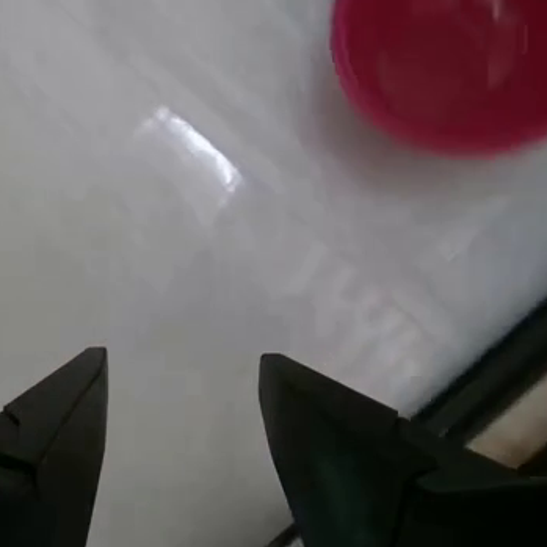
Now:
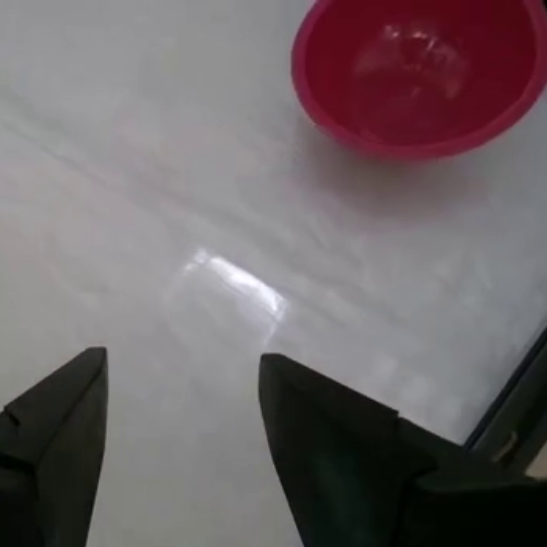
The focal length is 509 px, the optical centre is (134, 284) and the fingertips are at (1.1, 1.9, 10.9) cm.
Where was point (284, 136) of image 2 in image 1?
[296, 80]
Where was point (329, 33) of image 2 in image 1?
out of view
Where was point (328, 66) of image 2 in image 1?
[375, 8]
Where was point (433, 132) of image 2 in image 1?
[466, 123]
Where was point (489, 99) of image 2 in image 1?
[535, 96]
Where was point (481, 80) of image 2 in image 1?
[533, 70]
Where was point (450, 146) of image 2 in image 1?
[481, 150]
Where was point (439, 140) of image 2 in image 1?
[469, 138]
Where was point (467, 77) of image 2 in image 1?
[520, 60]
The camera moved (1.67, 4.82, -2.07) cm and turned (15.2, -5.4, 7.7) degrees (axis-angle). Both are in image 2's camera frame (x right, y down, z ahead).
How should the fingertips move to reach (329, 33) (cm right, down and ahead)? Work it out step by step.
In image 1: out of view, so can't triangulate
Depth ≈ 27.5 cm
Right of the camera ≈ 10.7 cm
Down from the camera ≈ -13.7 cm
Offset = (right, down, depth) - fingertips = (10.7, -13.7, 27.5) - (1.1, 1.9, 10.9) = (9.6, -15.6, 16.6) cm
Between the fingers? no
